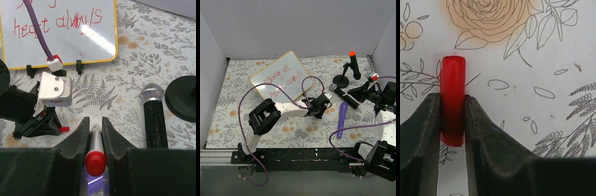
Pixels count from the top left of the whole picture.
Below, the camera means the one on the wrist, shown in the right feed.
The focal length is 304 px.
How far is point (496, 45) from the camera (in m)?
0.147
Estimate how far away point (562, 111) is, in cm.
15.9
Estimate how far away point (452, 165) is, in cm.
16.1
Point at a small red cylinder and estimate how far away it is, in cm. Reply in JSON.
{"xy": [453, 77], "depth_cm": 13.6}
